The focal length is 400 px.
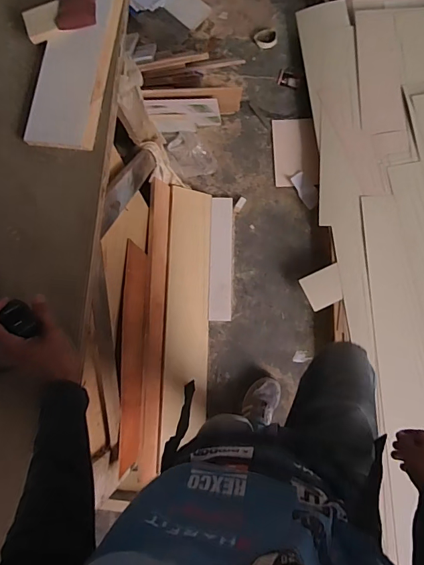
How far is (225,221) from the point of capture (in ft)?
4.719

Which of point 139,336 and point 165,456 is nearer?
point 165,456

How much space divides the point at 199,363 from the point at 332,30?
4.417ft

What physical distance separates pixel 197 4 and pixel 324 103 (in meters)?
0.675

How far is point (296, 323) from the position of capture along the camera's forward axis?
1.375 meters

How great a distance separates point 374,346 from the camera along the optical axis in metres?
1.282

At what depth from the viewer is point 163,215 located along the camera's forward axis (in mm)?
1340

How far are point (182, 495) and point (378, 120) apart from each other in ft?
4.567

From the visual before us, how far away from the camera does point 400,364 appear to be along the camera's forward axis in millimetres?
1257

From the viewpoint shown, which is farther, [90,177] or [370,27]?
[370,27]

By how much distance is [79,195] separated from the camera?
0.671 m

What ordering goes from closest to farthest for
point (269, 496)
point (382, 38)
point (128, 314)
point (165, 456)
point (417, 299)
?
point (269, 496)
point (165, 456)
point (128, 314)
point (417, 299)
point (382, 38)

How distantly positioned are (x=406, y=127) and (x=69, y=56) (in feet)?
3.856

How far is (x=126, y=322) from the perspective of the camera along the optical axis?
3.564 feet

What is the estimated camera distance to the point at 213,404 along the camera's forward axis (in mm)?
1352

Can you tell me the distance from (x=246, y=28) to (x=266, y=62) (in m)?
0.170

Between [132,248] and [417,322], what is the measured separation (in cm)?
92.4

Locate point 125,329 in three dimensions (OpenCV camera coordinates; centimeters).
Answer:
(-23.1, 12.4, 107.9)

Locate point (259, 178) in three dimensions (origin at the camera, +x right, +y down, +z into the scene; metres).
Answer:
(0.181, -0.397, 1.475)

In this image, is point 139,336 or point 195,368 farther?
point 195,368

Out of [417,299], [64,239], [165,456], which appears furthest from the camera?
[417,299]

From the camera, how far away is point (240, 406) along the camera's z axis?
1349 millimetres

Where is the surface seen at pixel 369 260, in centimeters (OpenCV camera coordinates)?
(53.1, -7.6, 131.7)
